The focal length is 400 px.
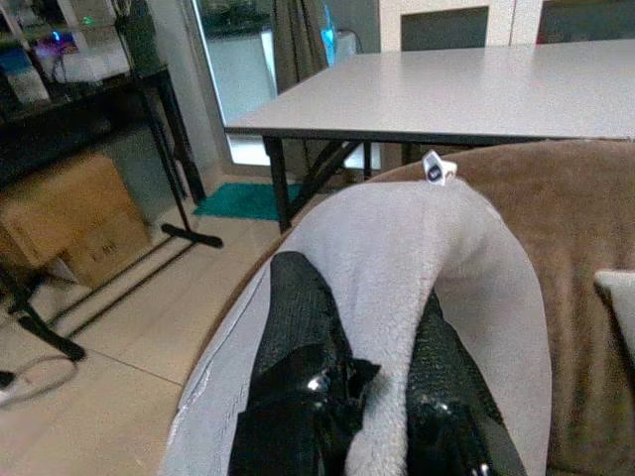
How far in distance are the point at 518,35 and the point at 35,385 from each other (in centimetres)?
163.9

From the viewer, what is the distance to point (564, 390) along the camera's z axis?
0.441 m

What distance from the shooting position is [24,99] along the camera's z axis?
1.286 m

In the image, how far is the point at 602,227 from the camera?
0.424 meters

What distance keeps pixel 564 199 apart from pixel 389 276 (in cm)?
45.6

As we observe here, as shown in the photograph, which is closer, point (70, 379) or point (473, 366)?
point (473, 366)

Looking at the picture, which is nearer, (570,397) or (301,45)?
(570,397)

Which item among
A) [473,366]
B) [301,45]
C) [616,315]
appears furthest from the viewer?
[301,45]

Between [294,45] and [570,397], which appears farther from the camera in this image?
[294,45]

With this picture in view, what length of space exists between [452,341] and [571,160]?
0.489 meters

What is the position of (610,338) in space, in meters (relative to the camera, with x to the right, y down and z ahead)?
(0.299, 0.108, 0.415)

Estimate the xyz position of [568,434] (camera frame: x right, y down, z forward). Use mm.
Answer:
(282, 227, 458)

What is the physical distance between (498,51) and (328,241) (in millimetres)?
1088

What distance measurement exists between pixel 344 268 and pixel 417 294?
1.4cm

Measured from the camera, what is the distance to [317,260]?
0.081 metres

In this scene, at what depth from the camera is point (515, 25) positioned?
1.014 metres

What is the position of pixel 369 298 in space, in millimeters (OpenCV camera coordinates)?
(8, 11, 65)

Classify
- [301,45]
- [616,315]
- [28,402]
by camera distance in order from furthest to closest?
[301,45], [28,402], [616,315]

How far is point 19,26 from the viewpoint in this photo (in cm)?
138.4

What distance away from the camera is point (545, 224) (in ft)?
1.442

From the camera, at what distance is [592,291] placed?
0.418 m

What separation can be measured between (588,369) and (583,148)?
0.248 metres

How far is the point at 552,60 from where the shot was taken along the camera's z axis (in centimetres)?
86.5
